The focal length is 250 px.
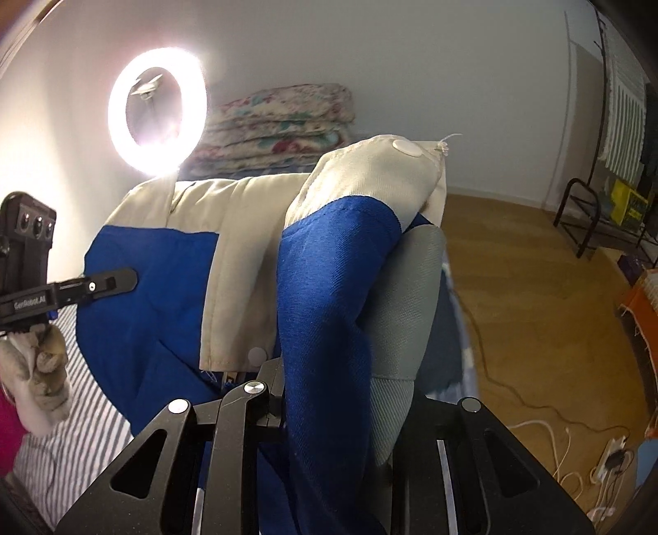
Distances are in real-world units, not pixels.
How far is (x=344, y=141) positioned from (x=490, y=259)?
0.82m

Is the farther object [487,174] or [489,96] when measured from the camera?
[487,174]

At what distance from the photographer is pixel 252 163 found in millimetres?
952

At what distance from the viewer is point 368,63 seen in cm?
100.5

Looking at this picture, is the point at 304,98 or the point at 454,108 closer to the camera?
the point at 304,98

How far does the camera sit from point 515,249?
3.299 ft

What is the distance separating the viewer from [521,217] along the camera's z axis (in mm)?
1219

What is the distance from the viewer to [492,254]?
1004 millimetres

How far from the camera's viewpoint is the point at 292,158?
0.93 m

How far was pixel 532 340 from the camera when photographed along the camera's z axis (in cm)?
64.3

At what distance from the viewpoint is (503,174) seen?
1264mm

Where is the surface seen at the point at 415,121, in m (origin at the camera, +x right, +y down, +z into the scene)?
(0.542, -0.860, 1.181)

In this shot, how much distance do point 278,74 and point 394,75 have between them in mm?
630

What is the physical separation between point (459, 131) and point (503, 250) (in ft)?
2.43

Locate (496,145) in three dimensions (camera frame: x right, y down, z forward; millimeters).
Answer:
(1106, -803, 1159)

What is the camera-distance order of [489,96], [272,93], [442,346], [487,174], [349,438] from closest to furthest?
1. [349,438]
2. [442,346]
3. [272,93]
4. [489,96]
5. [487,174]

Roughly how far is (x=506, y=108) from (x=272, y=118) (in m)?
1.39
